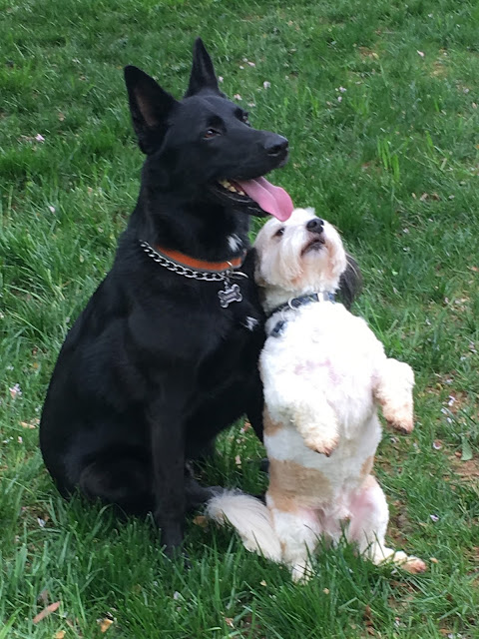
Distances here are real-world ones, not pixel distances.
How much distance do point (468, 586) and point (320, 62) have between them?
472cm

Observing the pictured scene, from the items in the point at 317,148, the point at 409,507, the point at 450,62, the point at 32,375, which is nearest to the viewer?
the point at 409,507

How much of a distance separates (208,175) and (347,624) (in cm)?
144

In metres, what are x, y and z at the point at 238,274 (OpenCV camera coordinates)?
(-0.01, -0.16, 2.57)

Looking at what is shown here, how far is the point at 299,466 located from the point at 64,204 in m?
2.59

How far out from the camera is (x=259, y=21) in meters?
6.79

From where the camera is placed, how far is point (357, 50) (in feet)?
20.5

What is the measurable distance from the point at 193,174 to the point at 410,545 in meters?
1.43

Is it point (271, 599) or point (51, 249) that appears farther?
point (51, 249)

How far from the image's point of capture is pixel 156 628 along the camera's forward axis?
2146mm

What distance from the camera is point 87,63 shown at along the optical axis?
20.1ft

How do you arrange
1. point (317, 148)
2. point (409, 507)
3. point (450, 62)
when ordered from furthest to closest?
point (450, 62) > point (317, 148) > point (409, 507)

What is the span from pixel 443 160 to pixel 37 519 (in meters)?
3.33

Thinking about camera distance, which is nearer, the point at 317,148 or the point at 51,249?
the point at 51,249

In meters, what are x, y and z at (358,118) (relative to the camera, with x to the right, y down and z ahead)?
(0.82, -1.38, 5.12)

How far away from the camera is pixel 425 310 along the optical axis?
12.2 feet

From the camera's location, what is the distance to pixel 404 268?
388 centimetres

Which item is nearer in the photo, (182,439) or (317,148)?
(182,439)

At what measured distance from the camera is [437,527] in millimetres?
2512

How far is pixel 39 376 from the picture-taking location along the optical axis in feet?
11.2

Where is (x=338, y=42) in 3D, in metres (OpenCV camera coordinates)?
(0.83, -2.31, 6.22)

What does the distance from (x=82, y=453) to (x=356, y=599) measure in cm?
108

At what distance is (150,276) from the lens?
8.08 feet
